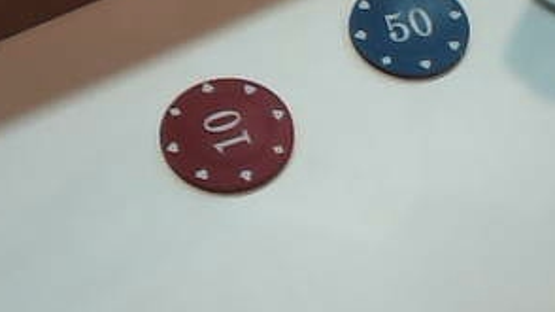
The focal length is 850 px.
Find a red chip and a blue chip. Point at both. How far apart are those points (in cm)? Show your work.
Red chip: at (227, 129), depth ≈ 25.1 cm
Blue chip: at (408, 27), depth ≈ 27.4 cm
Offset across the image ≈ 6.4 cm
Depth offset = 27.4 − 25.1 = 2.3 cm
Total distance = √(offset across the image² + depth offset²) = √(6.4² + 2.3²) = 6.8 cm
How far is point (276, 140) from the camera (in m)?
0.25
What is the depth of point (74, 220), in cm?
23.7
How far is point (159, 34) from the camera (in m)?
0.27
